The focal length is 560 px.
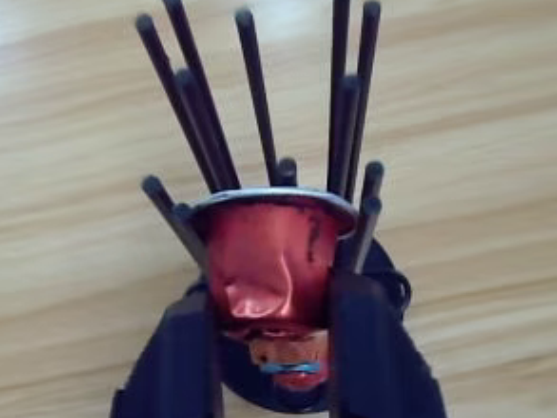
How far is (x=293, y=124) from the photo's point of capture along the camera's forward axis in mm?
341

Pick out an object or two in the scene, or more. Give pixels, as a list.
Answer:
- black capsule rack [263, 120]
- red capsule [268, 268]

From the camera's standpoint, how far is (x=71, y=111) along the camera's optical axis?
349 millimetres

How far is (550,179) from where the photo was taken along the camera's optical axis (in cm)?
32.2

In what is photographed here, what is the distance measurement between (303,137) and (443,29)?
0.354 ft

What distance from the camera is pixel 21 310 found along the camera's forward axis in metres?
0.30

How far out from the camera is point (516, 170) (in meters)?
0.33

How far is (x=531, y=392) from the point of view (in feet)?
0.91

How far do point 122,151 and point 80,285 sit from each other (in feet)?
0.27

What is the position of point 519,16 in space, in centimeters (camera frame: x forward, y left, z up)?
(36.2, -14.2, 11.2)

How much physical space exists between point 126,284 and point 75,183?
0.07 metres

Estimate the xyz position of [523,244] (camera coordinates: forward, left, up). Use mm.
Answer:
(308, -133, -19)

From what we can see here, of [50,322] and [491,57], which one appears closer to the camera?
[50,322]

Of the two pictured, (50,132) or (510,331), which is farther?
(50,132)

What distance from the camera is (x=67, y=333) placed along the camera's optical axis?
298 mm

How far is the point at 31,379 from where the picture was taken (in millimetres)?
289

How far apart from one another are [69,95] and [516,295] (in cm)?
27.9

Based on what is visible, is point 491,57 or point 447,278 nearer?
point 447,278
